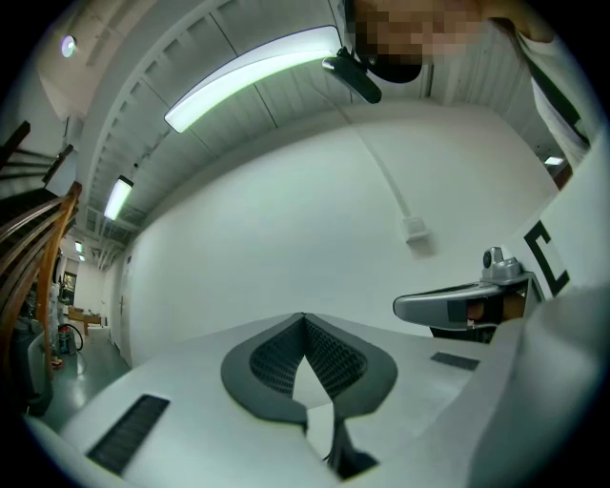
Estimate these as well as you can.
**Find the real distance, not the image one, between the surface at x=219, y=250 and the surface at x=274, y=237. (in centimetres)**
38.1 cm.

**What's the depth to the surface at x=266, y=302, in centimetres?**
59.1 cm.

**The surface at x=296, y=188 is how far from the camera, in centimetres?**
75.2 cm.

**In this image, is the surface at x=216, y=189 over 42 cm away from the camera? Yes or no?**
Yes.

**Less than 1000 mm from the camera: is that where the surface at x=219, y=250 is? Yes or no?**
Yes.

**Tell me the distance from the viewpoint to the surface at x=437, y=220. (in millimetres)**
479 mm.

